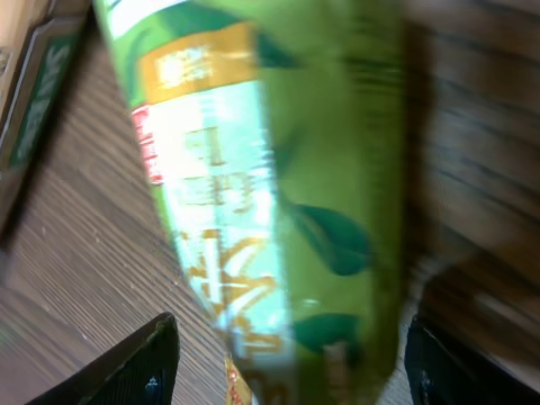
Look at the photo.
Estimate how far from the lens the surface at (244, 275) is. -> approx. 6.9 cm
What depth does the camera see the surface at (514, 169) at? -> approx. 7.9 cm
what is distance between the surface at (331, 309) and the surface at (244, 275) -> approx. 1.8 cm
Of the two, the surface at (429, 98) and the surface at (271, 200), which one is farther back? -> the surface at (429, 98)
